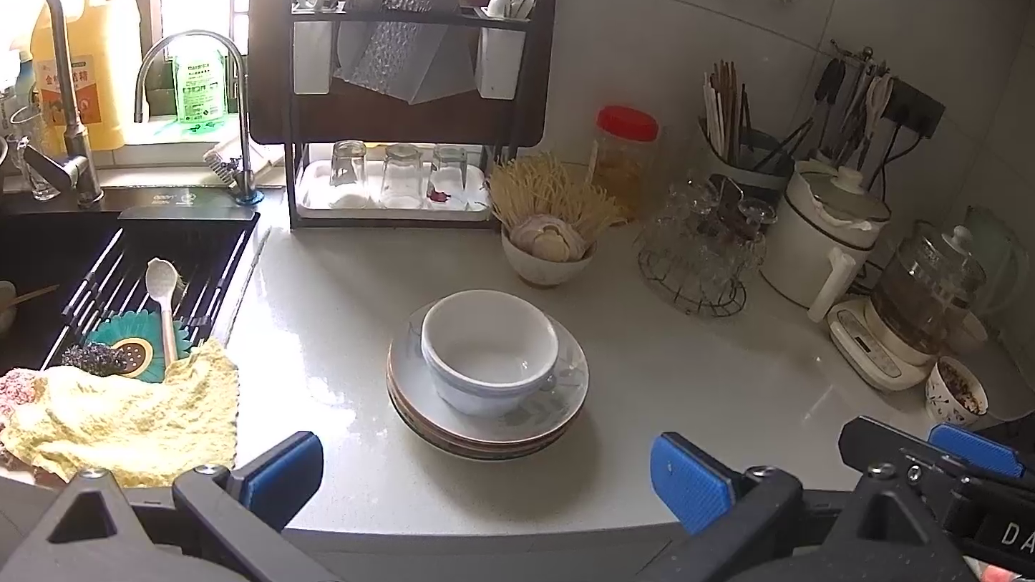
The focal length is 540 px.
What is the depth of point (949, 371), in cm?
61.5
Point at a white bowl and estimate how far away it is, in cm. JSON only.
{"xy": [487, 343], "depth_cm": 52.4}
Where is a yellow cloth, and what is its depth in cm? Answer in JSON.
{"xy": [141, 431], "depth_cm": 41.9}
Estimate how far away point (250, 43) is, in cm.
61.4
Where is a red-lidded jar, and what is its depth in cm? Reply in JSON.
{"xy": [623, 143], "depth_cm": 75.0}
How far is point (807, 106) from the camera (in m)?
0.80
